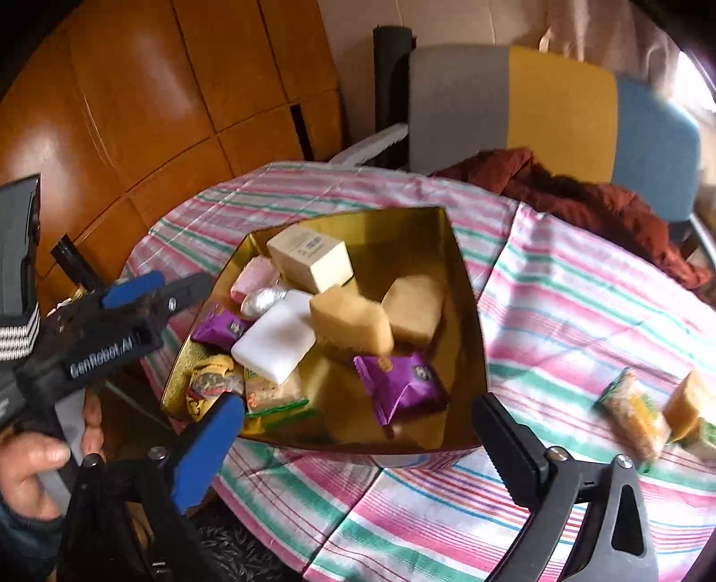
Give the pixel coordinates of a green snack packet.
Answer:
(633, 414)

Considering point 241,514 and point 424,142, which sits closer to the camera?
point 241,514

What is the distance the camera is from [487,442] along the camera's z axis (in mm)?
90

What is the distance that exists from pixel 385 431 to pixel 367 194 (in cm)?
40.4

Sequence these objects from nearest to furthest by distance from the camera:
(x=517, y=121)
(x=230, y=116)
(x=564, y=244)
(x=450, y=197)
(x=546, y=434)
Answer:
1. (x=546, y=434)
2. (x=564, y=244)
3. (x=450, y=197)
4. (x=517, y=121)
5. (x=230, y=116)

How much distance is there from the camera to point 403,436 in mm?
205

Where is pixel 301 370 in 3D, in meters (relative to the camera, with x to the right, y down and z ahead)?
(-0.054, 0.055, 0.262)

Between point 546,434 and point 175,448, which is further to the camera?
point 546,434

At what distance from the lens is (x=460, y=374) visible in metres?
0.226

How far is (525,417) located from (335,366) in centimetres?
17.9

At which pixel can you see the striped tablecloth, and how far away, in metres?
(560, 314), 0.240 metres

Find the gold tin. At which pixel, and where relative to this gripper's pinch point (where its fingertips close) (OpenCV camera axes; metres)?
(466, 314), offset (0.094, -0.036, 0.099)

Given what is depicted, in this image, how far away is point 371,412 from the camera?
223mm

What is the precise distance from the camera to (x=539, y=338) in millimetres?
229

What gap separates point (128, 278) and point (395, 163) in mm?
1029

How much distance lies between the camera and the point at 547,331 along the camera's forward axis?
232 mm

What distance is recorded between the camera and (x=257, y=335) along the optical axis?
236 millimetres

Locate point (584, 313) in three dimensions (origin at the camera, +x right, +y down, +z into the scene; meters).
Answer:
(0.259, 0.000, 0.234)

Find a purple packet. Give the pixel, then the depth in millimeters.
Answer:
(401, 387), 186 millimeters

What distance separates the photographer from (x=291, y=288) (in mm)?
319

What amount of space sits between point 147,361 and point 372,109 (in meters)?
1.424
